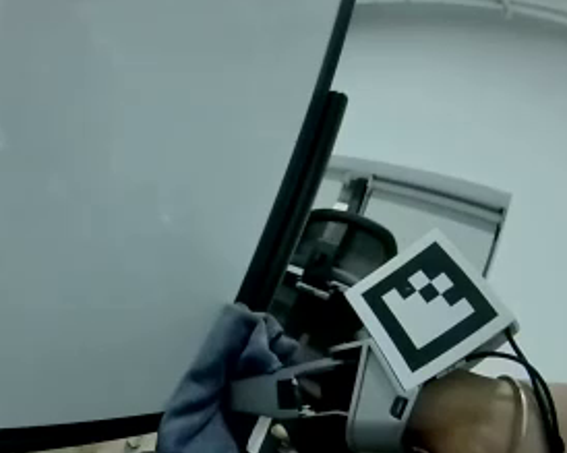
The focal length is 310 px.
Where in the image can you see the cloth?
(210, 385)

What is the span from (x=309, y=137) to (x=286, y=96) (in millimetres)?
48

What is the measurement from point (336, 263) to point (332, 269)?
1.07 inches

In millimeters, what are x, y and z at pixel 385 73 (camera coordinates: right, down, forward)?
(617, -876, 1891)

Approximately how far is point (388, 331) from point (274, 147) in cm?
15.9

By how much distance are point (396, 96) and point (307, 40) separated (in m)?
1.777

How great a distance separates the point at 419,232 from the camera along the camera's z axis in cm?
171.6

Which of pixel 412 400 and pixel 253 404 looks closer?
pixel 412 400

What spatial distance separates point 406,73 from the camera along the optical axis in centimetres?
183.9

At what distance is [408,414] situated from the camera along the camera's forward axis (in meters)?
0.139

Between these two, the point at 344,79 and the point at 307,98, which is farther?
the point at 344,79

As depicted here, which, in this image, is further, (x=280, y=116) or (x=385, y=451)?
(x=280, y=116)

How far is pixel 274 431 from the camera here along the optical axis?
0.652 ft

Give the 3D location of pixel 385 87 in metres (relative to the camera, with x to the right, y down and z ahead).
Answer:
(0.600, -0.779, 1.870)

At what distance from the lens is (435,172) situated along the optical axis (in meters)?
1.632

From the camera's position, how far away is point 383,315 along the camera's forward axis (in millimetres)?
165

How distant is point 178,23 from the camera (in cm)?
16.2

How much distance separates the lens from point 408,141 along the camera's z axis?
1.739 meters
